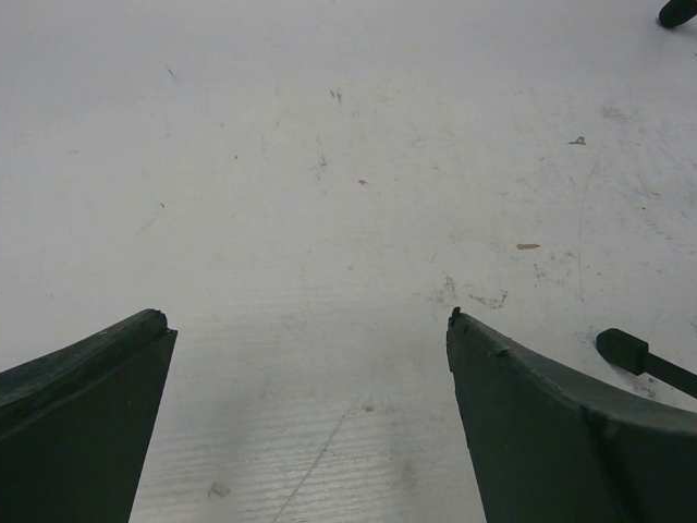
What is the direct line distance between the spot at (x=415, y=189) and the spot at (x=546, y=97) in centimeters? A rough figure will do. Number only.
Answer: 12
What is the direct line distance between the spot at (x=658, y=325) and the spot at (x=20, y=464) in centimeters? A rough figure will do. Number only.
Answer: 26
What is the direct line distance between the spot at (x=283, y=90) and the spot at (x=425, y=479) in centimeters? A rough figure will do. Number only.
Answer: 25
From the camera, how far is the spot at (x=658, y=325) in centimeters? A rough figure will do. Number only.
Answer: 24
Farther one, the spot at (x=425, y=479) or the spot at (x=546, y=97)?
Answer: spot at (x=546, y=97)
